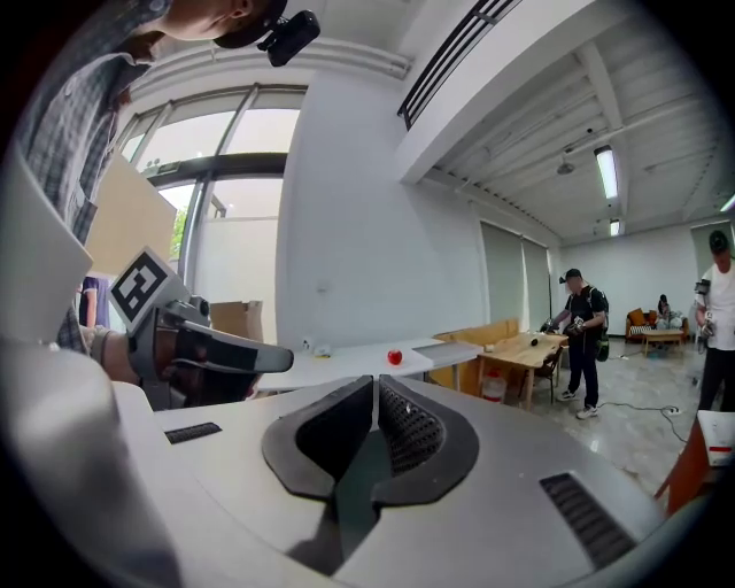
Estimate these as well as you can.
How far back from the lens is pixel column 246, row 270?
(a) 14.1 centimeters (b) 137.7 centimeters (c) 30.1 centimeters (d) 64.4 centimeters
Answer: b
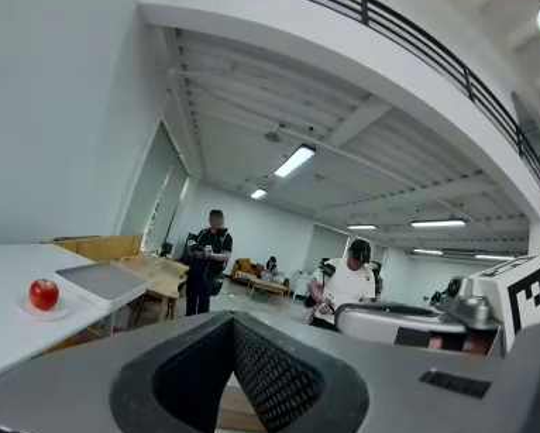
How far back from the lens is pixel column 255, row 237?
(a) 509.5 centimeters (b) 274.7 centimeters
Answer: a
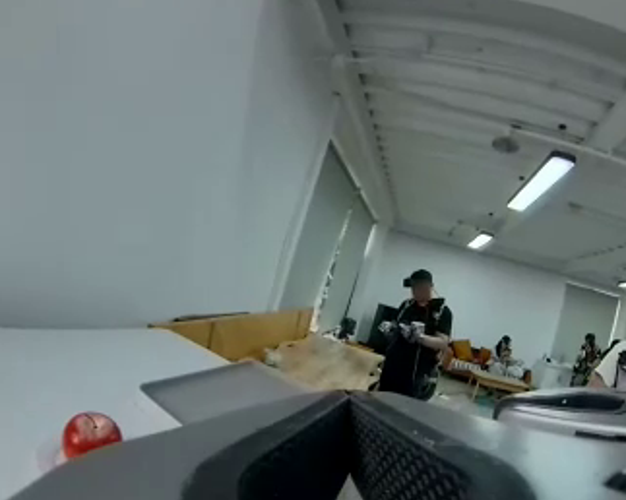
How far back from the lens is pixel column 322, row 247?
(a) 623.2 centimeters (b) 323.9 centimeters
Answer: b
